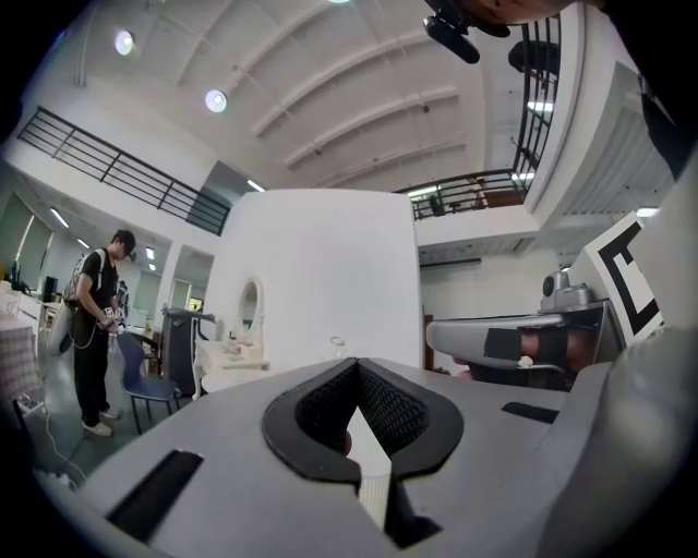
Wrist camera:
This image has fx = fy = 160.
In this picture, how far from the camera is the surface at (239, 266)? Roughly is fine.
The surface at (239, 266) sits about 195 centimeters away.
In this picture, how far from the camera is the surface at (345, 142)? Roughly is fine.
The surface at (345, 142) sits about 373 centimeters away.
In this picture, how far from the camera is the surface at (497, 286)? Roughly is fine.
The surface at (497, 286) sits about 245 centimeters away.
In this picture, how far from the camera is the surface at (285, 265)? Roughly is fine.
The surface at (285, 265) sits about 144 centimeters away.
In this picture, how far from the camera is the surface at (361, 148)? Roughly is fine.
The surface at (361, 148) sits about 392 centimeters away.
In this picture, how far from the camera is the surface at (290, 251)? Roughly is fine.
The surface at (290, 251) sits about 145 centimeters away.
